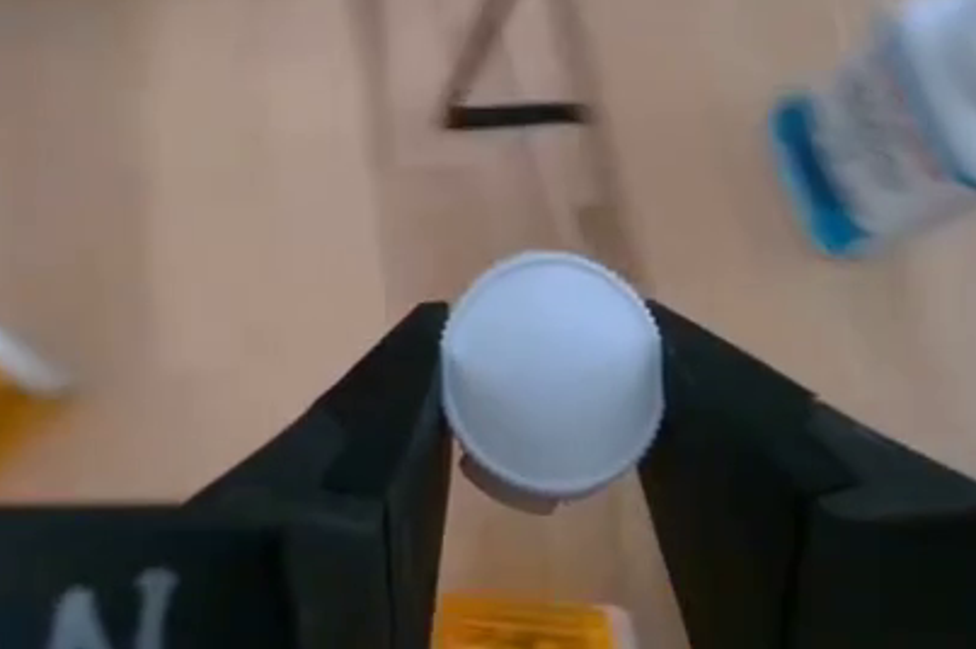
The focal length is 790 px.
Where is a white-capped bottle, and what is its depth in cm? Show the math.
Location: (553, 381)
Endpoints: (546, 252), (558, 504)
Apparent span = √((558 − 546)² + (504 − 252)²) = 252 px
Physical span ≈ 2.9 cm
Distance = focal length × physical span / apparent span = 790 × 2.9 / 252 = 9.1 cm
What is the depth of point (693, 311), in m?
0.207
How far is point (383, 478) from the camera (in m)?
0.062
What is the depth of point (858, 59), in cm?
19.8
